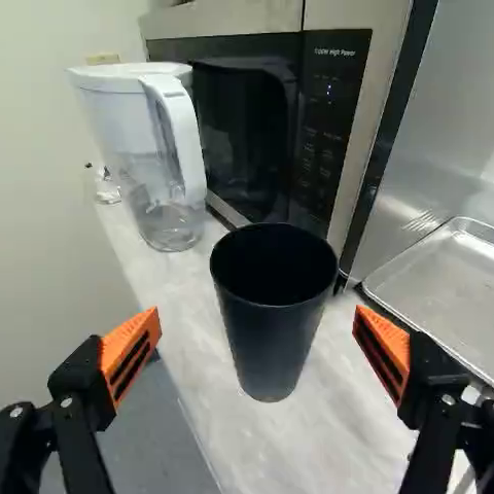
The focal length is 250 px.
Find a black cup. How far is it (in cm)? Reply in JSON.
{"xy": [273, 270], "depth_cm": 22.9}
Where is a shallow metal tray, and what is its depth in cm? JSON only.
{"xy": [490, 293], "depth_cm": 34.9}
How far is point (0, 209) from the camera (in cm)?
58.7
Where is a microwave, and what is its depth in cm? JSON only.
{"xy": [301, 90], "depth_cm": 21.4}
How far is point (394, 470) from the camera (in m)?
0.211
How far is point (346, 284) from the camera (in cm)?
30.5
